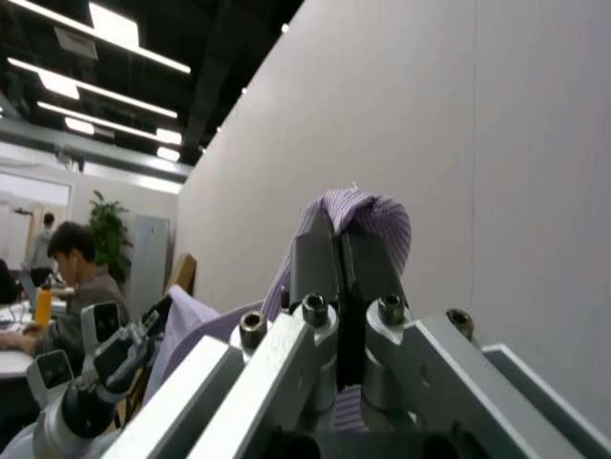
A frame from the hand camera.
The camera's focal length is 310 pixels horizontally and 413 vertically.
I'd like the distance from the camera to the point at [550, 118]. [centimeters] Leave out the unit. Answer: 51.1
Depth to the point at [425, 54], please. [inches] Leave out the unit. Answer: 31.1
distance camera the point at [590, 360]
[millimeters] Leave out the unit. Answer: 431
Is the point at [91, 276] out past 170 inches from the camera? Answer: No
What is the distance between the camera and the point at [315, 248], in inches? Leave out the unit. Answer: 4.9
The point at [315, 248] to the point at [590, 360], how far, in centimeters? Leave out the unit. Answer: 51.7
